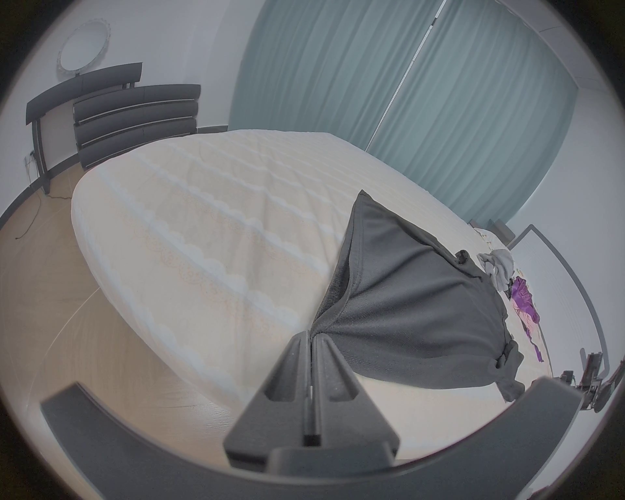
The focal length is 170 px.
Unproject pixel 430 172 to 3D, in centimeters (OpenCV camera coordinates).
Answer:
(107.4, -70.0, 124.7)

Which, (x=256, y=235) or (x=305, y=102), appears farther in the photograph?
(x=305, y=102)

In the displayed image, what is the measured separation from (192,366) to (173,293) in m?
0.063

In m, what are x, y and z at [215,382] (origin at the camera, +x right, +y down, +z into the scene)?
(-0.074, 0.101, 0.097)

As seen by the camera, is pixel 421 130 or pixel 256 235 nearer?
pixel 256 235

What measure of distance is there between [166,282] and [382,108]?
5.685 ft

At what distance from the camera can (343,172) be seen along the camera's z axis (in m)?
0.489

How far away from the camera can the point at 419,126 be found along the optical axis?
1.072m

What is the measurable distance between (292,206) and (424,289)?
0.771ft

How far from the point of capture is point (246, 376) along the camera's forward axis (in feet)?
0.342

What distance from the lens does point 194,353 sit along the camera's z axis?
0.332 feet

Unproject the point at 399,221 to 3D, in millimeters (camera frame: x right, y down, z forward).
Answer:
(193, -64, 346)

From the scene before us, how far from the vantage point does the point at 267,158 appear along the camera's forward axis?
0.363 metres

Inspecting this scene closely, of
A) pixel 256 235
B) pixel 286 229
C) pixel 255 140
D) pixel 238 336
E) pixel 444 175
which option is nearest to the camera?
pixel 238 336

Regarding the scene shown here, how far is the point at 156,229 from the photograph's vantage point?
146mm

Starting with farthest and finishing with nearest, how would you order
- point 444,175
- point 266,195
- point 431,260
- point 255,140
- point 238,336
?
point 444,175 > point 255,140 > point 431,260 > point 266,195 > point 238,336

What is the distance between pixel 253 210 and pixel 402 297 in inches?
8.88

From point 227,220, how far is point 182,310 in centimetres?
11.7

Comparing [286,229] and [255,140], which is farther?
[255,140]

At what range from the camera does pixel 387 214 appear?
0.351 meters

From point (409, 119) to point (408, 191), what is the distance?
96.0 centimetres

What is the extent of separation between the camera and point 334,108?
1.247m

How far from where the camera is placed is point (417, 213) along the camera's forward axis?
1.701 ft
